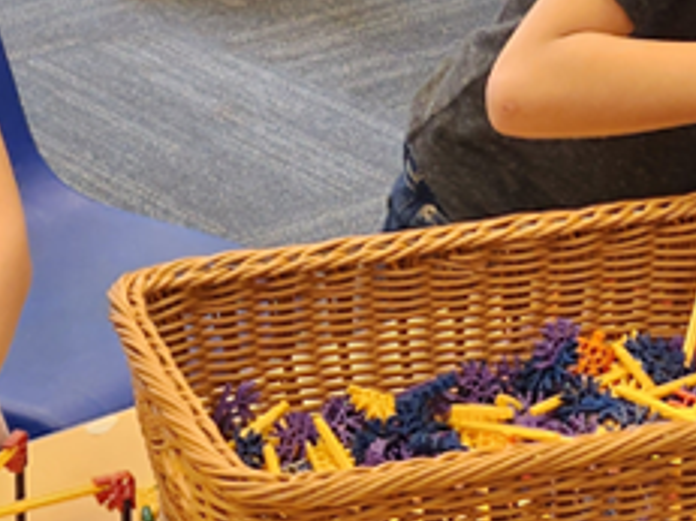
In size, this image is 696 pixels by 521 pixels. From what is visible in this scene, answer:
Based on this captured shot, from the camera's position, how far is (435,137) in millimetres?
1432

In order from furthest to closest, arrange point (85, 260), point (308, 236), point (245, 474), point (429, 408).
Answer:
1. point (308, 236)
2. point (85, 260)
3. point (429, 408)
4. point (245, 474)

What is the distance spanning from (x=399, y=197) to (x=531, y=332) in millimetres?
352

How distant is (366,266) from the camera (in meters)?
1.13

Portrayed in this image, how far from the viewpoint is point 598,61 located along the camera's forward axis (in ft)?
3.90

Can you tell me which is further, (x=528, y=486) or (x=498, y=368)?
(x=498, y=368)

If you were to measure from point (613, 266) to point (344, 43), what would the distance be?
220 centimetres

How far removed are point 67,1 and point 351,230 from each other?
1.01m

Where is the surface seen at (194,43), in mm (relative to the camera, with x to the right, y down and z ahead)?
(-268, -379, 3335)

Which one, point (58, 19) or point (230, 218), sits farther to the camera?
point (58, 19)

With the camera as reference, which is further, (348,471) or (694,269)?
(694,269)

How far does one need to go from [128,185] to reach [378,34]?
682 mm

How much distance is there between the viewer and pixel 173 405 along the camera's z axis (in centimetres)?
94

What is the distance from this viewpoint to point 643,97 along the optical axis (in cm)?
118

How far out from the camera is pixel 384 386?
116cm

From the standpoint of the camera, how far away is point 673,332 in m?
1.20

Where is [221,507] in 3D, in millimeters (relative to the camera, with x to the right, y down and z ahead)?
(-59, 116, 910)

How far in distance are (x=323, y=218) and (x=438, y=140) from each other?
4.44 feet

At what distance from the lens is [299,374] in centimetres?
114

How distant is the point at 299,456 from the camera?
106cm

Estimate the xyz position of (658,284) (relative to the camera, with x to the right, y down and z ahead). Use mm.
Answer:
(195, 15, 1188)

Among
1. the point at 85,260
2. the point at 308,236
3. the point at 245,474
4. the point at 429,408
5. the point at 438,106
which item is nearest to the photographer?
the point at 245,474

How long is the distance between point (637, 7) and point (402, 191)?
1.10 feet
